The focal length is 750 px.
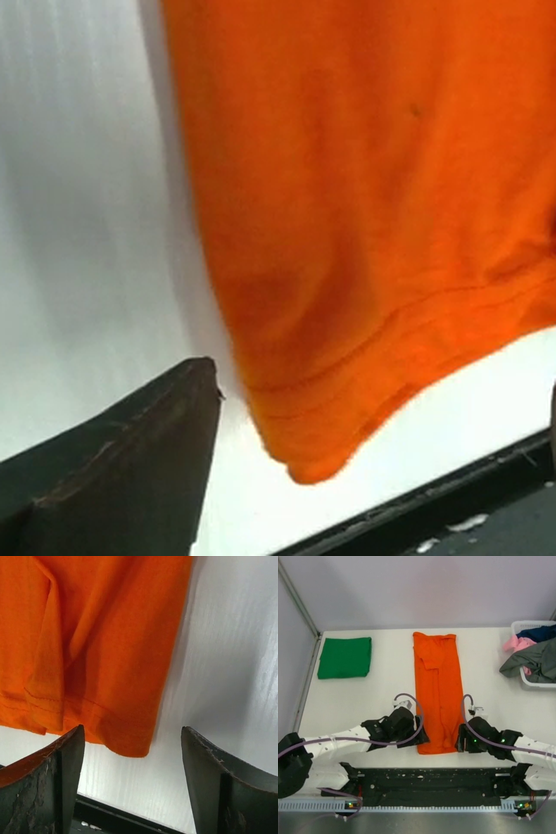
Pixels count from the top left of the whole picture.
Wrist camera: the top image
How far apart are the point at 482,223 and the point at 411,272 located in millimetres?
25

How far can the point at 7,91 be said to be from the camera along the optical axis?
0.14 m

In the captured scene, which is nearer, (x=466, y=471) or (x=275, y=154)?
(x=275, y=154)

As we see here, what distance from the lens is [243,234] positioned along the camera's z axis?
161 mm

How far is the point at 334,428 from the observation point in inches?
6.92

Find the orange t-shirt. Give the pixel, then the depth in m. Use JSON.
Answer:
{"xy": [444, 131], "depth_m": 0.179}

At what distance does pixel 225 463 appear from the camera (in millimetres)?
198

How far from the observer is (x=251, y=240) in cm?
16.1

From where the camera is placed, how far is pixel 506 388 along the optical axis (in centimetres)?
23.6

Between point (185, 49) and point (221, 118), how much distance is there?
1.5 cm

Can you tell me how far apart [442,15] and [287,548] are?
0.15 m

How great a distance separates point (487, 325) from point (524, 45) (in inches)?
3.03

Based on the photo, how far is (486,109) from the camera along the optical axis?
0.18 m

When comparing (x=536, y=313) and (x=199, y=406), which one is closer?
(x=199, y=406)

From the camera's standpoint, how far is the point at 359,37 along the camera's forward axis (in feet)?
0.53

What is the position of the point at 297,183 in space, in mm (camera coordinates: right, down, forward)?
(5, -20, 163)

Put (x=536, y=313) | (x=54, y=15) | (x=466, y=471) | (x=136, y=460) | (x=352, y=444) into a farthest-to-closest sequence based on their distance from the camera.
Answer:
(x=466, y=471) → (x=536, y=313) → (x=352, y=444) → (x=54, y=15) → (x=136, y=460)

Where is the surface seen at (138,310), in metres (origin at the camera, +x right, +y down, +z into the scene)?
(-0.030, 0.007, 0.170)
